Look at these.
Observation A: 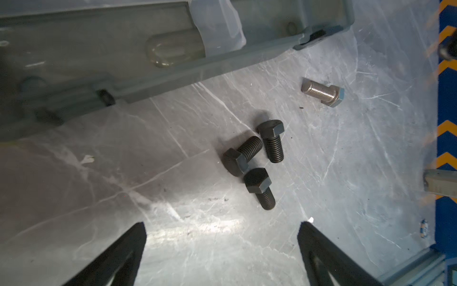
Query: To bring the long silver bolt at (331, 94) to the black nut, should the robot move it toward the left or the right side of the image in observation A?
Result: left
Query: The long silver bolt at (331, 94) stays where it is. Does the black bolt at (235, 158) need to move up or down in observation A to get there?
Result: up
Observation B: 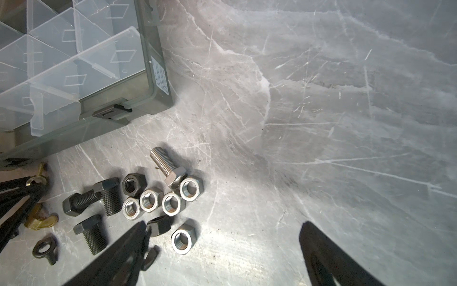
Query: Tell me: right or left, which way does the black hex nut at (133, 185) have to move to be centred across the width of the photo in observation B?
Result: right
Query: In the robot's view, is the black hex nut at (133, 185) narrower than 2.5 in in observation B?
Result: yes
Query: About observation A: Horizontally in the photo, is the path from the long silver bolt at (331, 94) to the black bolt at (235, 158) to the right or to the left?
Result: left
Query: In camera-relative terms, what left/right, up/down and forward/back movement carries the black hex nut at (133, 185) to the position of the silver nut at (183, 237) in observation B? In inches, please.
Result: 2.7 in right; 1.9 in down; 0.9 in back
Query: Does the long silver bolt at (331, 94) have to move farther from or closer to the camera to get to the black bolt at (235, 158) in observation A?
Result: closer
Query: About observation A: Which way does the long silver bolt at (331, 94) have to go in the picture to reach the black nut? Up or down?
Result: down
